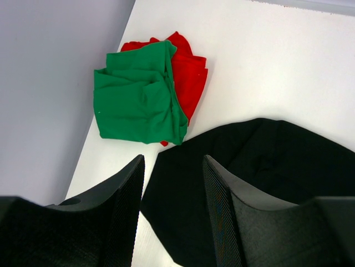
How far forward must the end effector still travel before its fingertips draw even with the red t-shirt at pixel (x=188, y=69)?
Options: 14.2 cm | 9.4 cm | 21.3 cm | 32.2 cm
32.2 cm
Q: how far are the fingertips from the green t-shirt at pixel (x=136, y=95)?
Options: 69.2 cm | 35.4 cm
35.4 cm
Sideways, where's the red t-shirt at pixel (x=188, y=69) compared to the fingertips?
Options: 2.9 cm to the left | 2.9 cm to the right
2.9 cm to the right
